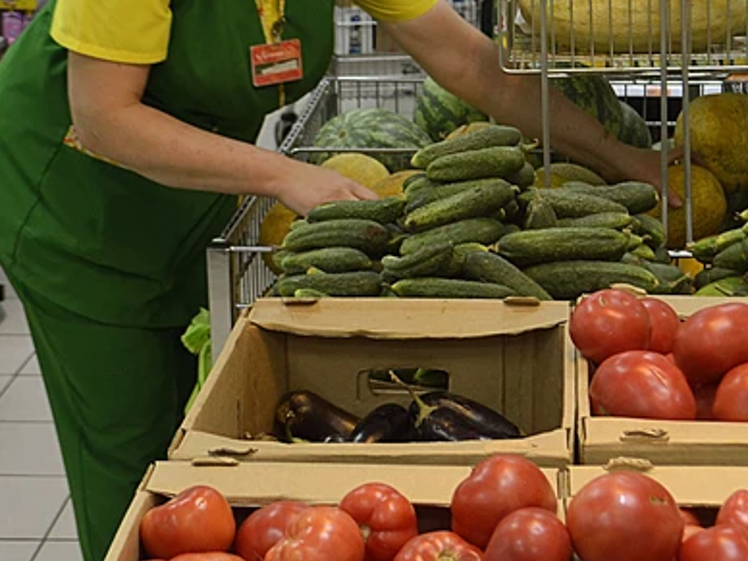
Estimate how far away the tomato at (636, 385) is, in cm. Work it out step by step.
Endpoints: (589, 391), (693, 391)
True size ≈ 12.1 cm
Size in the image = 693 - 589 = 104 px
Focal length ≈ 1610 px
Depth = focal length * true size / size in the image = 1610 * 12.1 / 104 = 187.3 cm
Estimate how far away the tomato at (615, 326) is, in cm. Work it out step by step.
Endpoints: (568, 326), (652, 326)
True size ≈ 10.3 cm
Size in the image = 652 - 568 = 84 px
Depth = focal length * true size / size in the image = 1610 * 10.3 / 84 = 197.4 cm
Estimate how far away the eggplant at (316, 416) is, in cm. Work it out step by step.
Endpoints: (275, 414), (358, 420)
True size ≈ 10.7 cm
Size in the image = sqrt((358 - 275)^2 + (420 - 414)^2) = 83 px
Depth = focal length * true size / size in the image = 1610 * 10.7 / 83 = 207.6 cm
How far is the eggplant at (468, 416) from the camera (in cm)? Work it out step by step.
Endpoints: (415, 427), (518, 428)
True size ≈ 12.9 cm
Size in the image = sqrt((518 - 415)^2 + (428 - 427)^2) = 103 px
Depth = focal length * true size / size in the image = 1610 * 12.9 / 103 = 201.6 cm
